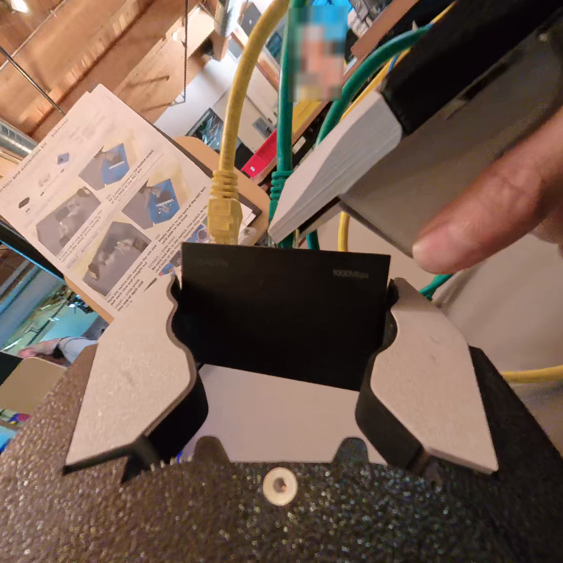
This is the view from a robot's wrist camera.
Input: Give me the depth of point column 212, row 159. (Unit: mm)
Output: 499 millimeters.
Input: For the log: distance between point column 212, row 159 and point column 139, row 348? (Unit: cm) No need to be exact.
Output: 48 centimeters.
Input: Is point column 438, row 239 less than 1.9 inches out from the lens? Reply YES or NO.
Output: NO.
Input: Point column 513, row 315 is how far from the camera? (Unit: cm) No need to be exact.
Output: 17 centimeters.
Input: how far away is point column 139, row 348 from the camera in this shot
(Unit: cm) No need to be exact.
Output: 8 centimeters.
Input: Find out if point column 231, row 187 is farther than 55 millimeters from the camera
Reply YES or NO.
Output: YES.
